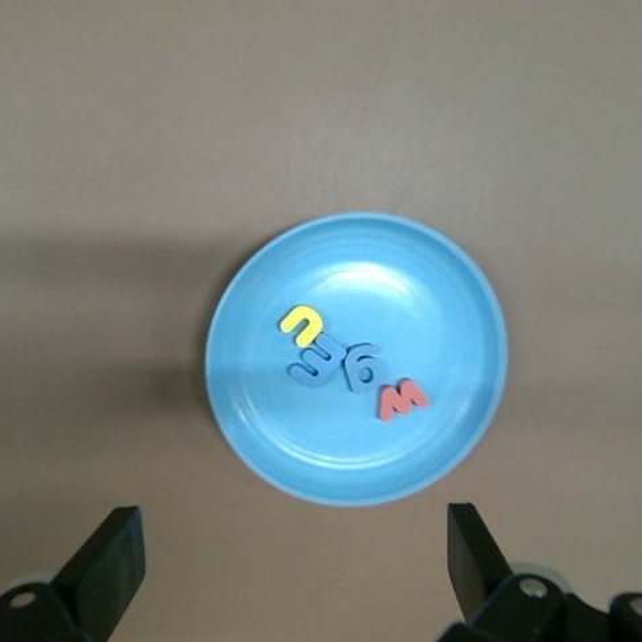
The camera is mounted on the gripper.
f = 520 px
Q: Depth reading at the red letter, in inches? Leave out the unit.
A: 14.6
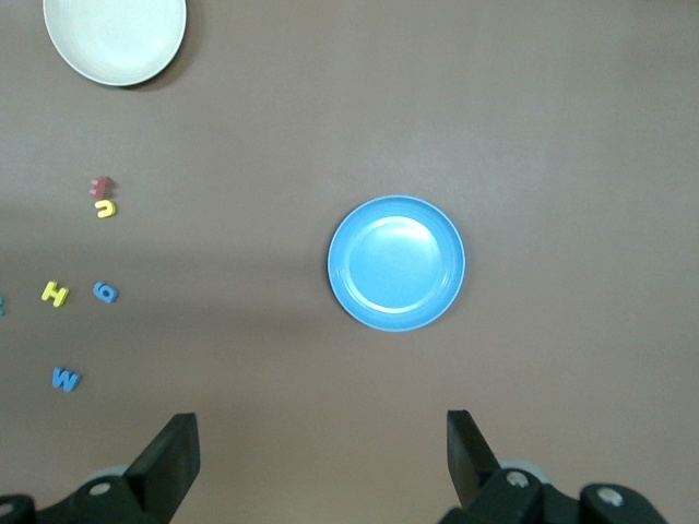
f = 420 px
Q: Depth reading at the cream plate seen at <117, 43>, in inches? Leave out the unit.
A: 23.8
